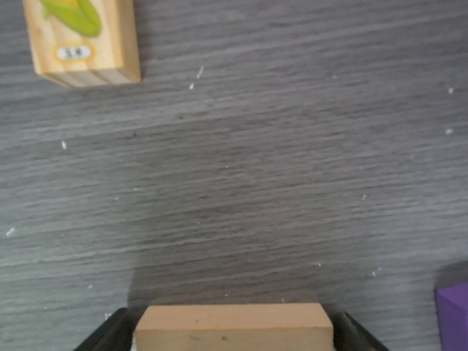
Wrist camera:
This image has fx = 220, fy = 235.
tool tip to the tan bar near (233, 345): 1.2 centimeters
